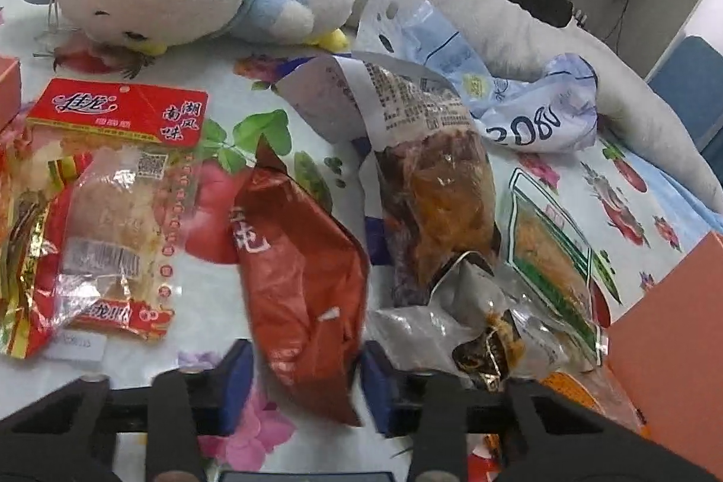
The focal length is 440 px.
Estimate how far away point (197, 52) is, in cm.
29.7
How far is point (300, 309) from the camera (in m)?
0.17
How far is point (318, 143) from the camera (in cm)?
27.3
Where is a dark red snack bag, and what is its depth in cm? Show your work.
Pixel: (303, 267)
Endpoints: (287, 173), (330, 418)
Apparent span = √((330 − 287)² + (418 − 173)²) = 249 px
True span ≈ 10.3 cm
Depth = focal length × true span ÷ apparent span = 440 × 10.3 ÷ 249 = 18.2 cm
